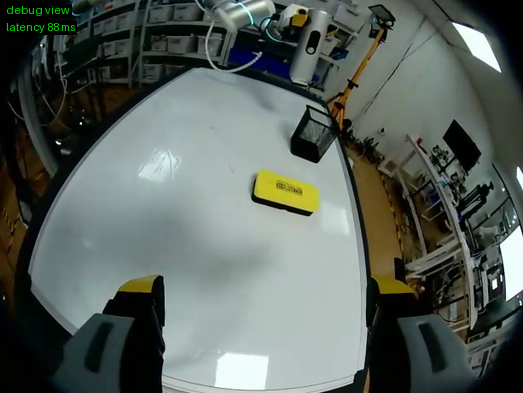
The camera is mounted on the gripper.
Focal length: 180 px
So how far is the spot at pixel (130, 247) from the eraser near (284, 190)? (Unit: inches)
9.7
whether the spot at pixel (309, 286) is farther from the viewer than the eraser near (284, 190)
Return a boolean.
false
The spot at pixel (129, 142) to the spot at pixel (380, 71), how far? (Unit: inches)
109.8
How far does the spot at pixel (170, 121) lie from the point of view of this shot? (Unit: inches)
13.4
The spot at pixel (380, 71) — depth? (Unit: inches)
62.7
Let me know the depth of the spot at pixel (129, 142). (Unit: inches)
10.8
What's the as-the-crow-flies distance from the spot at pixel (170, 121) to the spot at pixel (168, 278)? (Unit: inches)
12.7
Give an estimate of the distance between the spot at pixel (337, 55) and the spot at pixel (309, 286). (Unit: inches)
80.7
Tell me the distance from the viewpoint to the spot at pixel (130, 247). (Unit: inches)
7.2
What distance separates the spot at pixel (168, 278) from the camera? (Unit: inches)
7.1
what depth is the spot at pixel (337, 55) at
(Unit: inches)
51.4
